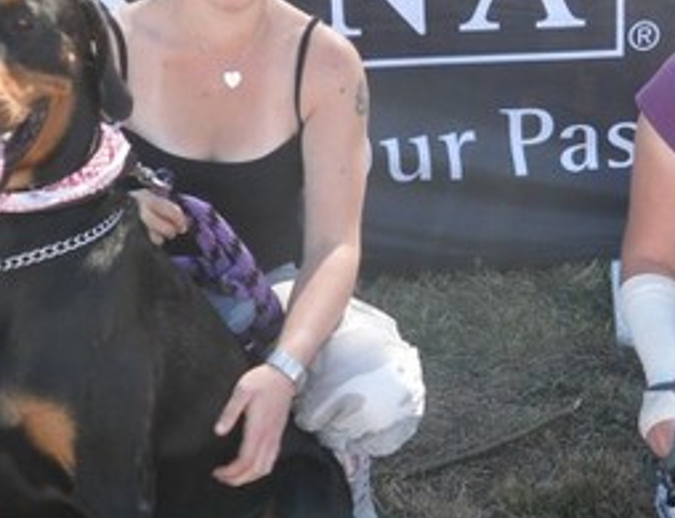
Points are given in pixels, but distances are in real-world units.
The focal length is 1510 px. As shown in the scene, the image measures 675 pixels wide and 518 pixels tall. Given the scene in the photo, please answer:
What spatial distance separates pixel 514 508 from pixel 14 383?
1.38m

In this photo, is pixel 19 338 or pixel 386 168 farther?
pixel 386 168

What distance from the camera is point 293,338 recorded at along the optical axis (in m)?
2.70

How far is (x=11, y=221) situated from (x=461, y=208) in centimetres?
206

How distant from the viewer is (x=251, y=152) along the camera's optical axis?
2.94 m

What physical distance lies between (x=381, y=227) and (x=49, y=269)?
6.42ft

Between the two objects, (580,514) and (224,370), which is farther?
(580,514)

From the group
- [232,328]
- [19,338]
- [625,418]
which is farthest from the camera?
[625,418]

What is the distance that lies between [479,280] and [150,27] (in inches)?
65.5

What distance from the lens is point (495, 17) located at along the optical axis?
4008mm

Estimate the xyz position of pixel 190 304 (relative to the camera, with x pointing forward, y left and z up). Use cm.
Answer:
(262, 26, -8)

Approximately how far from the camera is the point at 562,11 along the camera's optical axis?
4.00m

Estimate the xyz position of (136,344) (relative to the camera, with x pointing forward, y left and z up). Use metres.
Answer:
(2.43, 0.32, -0.14)

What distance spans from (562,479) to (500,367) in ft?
1.93

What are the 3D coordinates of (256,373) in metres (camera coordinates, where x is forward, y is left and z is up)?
(2.64, 0.14, -0.20)

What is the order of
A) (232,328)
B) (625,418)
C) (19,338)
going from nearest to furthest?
(19,338), (232,328), (625,418)

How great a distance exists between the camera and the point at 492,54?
404 cm

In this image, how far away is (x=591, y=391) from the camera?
3.83 m

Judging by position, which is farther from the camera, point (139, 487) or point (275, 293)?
point (275, 293)

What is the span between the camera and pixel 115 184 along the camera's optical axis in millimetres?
2533

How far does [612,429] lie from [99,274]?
1.69 metres

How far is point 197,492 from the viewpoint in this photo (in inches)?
105

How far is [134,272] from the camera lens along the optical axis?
8.11 ft
